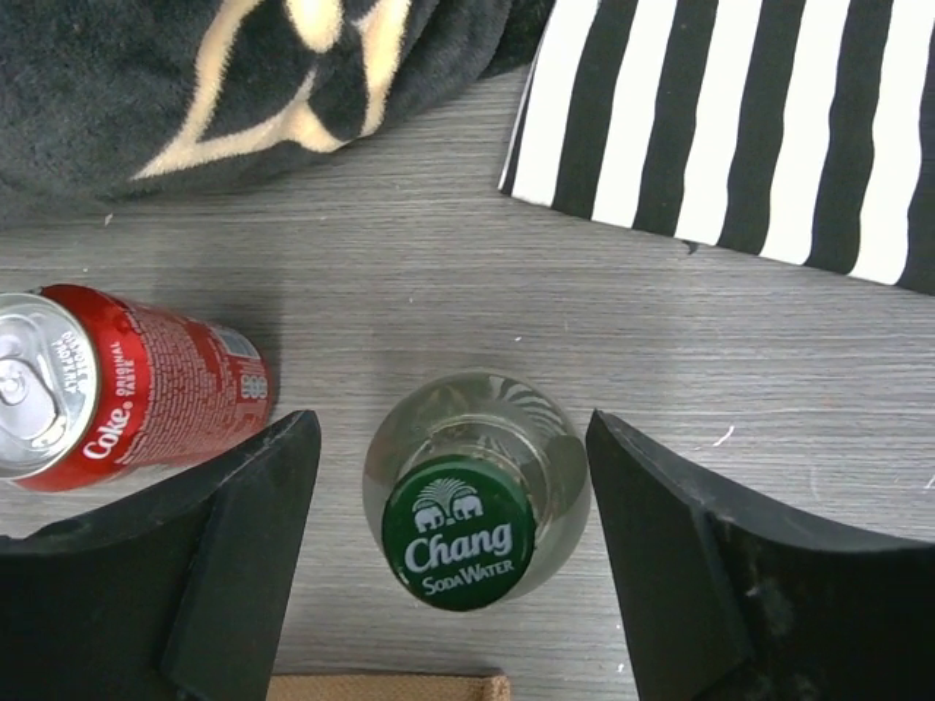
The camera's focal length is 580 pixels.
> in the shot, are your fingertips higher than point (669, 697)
Yep.
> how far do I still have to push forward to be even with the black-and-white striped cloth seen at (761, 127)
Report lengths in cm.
Approx. 16.0cm.
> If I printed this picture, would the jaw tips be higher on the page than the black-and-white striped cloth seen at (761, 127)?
Nope.
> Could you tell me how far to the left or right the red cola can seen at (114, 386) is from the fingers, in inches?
Something like 3.9in to the left.
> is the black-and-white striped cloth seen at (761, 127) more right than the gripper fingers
Yep.
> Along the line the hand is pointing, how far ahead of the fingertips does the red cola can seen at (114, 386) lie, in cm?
1.7cm more.
